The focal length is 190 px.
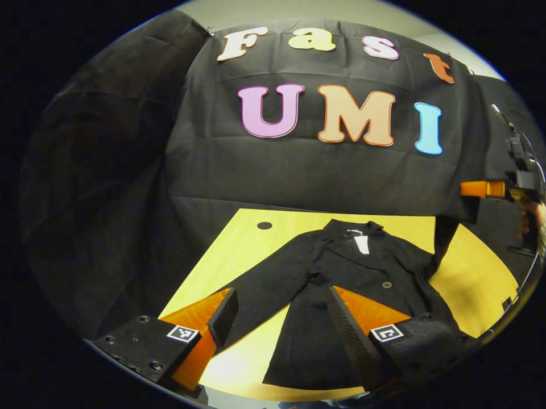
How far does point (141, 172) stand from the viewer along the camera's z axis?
0.605 m

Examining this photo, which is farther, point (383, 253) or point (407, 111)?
point (407, 111)

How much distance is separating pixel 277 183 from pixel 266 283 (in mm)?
527

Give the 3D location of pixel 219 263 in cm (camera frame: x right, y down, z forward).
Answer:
(-13.5, 16.8, 41.4)

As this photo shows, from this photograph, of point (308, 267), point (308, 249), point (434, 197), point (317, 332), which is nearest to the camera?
point (317, 332)

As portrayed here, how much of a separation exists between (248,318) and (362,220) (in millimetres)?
561

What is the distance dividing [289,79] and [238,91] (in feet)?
0.807

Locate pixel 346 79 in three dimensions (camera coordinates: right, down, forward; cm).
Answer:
(30.2, -61.3, 54.2)

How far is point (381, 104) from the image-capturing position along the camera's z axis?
21.39 inches

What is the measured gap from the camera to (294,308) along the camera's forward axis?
0.915 feet

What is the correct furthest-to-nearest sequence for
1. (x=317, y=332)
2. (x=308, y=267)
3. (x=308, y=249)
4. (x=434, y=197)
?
(x=434, y=197) → (x=308, y=249) → (x=308, y=267) → (x=317, y=332)

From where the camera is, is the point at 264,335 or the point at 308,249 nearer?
the point at 264,335

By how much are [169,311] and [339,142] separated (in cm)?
82.5

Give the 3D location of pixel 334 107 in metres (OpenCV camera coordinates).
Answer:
(0.241, -0.452, 0.603)

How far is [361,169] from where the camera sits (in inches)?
26.79

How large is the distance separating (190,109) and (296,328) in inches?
41.46

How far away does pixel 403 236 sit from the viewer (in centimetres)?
49.6

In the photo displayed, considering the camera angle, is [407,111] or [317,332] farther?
[407,111]

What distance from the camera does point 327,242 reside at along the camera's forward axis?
1.592 ft

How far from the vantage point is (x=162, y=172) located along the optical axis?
0.767m

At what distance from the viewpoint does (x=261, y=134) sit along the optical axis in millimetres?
731

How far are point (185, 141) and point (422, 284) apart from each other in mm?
1101

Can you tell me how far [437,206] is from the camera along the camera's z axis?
0.604 metres
